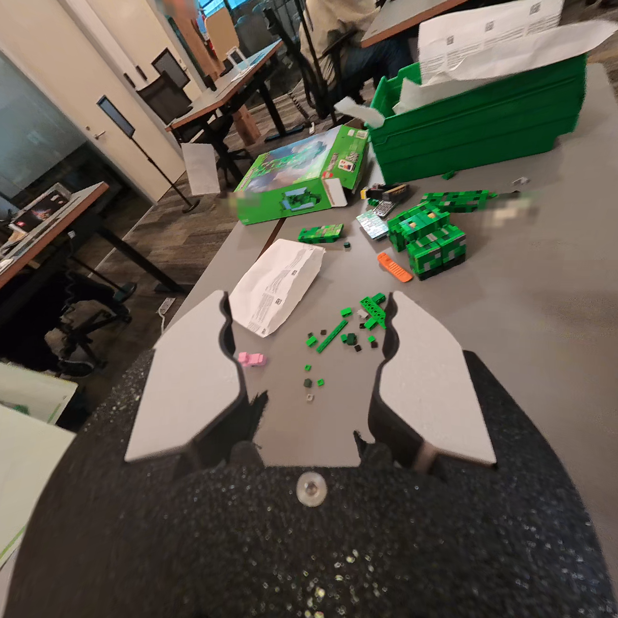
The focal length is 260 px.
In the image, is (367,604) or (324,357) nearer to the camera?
(367,604)

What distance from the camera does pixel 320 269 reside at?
0.49 m

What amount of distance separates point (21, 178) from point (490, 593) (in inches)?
164.23

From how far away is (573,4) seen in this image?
2.04 meters

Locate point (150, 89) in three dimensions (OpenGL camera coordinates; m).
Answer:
(-1.573, 2.173, -2.568)

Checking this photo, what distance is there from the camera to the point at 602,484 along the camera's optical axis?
0.21 meters

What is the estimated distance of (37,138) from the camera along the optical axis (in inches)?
106.98

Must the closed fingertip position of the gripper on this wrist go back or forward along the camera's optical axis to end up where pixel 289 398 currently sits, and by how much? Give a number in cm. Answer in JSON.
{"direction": "forward", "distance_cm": 21.9}

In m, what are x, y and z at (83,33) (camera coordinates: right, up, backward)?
(-2.587, 3.159, -2.975)

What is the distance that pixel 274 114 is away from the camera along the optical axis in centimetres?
295.7

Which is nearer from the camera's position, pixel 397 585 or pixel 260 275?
pixel 397 585

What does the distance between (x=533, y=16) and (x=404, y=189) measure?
0.963 feet

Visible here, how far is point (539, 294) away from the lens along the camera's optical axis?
306mm

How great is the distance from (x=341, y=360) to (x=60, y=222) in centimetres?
154.7

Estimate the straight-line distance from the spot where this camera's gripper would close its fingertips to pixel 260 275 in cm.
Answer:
39.3

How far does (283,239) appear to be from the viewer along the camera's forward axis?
55.1 centimetres

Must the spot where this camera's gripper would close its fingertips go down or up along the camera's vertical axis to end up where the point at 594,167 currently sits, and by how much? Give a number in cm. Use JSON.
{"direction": "up", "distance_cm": 19.3}

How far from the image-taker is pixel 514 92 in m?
0.37

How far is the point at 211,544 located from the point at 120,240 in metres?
2.14

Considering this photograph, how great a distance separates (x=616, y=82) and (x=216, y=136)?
267.3cm

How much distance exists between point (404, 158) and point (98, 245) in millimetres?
4323

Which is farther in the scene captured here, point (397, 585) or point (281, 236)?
point (281, 236)

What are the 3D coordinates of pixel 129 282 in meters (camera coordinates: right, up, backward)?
(-1.721, 0.252, -2.491)

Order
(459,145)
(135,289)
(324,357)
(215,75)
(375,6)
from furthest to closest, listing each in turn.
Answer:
1. (215,75)
2. (135,289)
3. (375,6)
4. (459,145)
5. (324,357)

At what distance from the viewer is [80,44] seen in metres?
2.96

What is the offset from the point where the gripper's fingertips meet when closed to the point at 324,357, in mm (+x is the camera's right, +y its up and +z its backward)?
(23, -80, -232)

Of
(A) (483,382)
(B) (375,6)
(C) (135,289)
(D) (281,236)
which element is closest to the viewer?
(A) (483,382)
